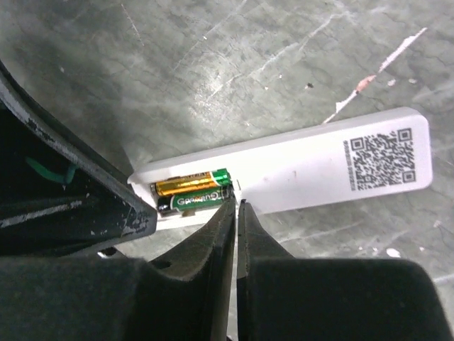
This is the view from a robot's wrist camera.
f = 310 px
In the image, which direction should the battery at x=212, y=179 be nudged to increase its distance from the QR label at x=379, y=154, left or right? Left.
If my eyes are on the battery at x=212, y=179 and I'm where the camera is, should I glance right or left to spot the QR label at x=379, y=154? Right.
